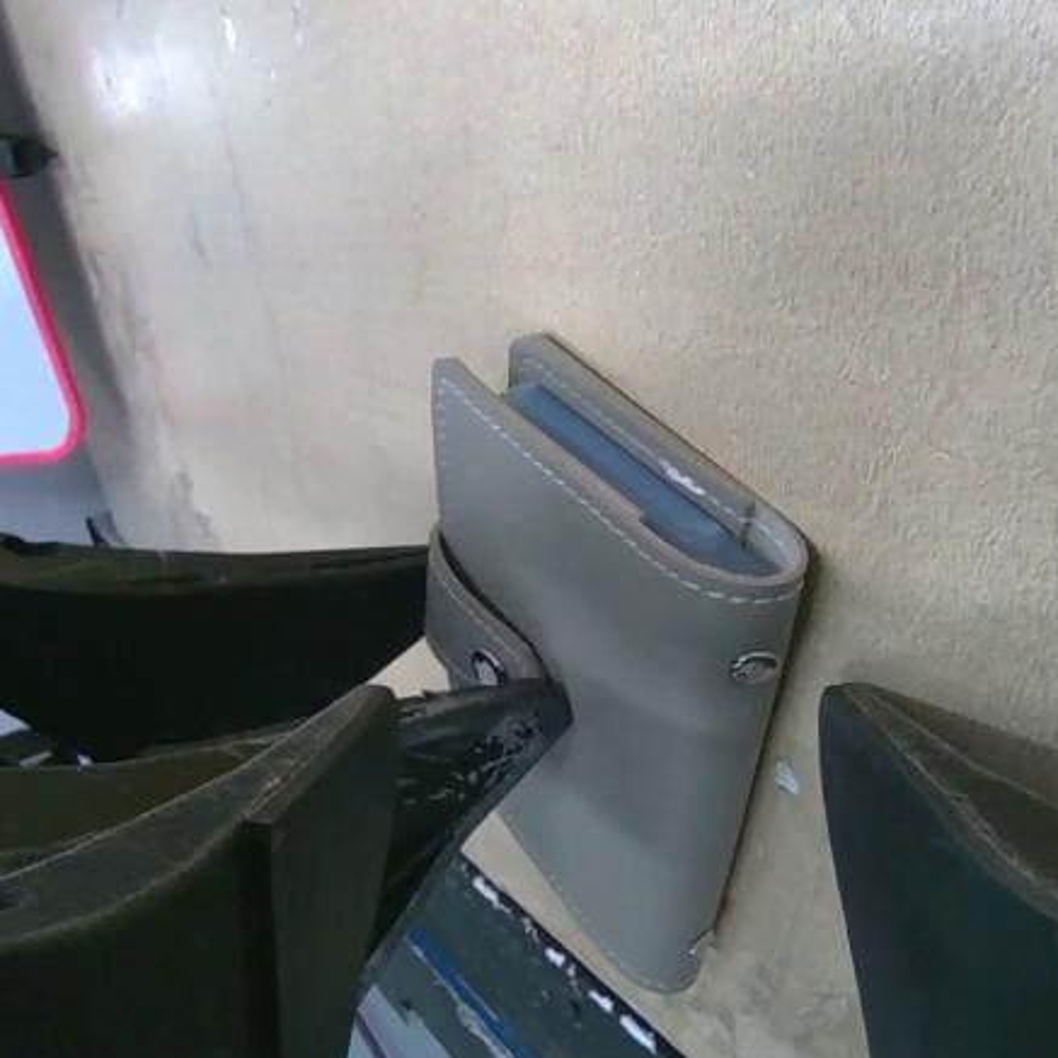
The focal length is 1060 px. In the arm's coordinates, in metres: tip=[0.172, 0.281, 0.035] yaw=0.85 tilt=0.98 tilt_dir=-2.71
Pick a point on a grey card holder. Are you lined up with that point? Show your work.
Grey card holder: pixel (618, 567)
Going straight down, the gripper lands at: (677, 674)
Gap right in the image: about -0.013 m
Gap up in the image: about 0.013 m
Image right, in the arm's axes = (cos(yaw), sin(yaw)) = (cos(0.85), sin(0.85)) = (0.660, 0.751)
Image up, in the arm's axes = (-sin(yaw), cos(yaw)) = (-0.751, 0.660)
Move = gap right * image right + gap up * image up = -0.013 * (0.660, 0.751) + 0.013 * (-0.751, 0.660) = (-0.018, -0.001) m
New position = tip + move = (0.172, 0.281) + (-0.018, -0.001) = (0.154, 0.280) m
Length of the move = sqrt((-0.018)^2 + (-0.001)^2) = 0.018 m
Lined up (within 0.02 m)? 0.018 < 0.02, so yes
